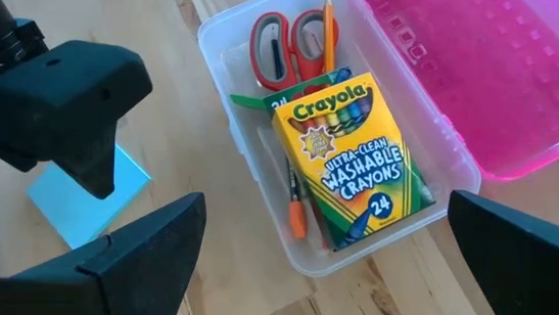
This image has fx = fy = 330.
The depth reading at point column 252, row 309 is 23.8 cm.
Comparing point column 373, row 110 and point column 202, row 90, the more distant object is point column 202, row 90.
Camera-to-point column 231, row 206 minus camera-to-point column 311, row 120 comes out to 5.6 cm.
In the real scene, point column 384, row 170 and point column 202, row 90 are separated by 17.9 cm, point to point.
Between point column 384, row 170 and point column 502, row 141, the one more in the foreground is point column 384, row 170.
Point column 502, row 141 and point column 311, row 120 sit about 15.1 cm from each other.
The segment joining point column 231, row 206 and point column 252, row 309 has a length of 7.6 cm.
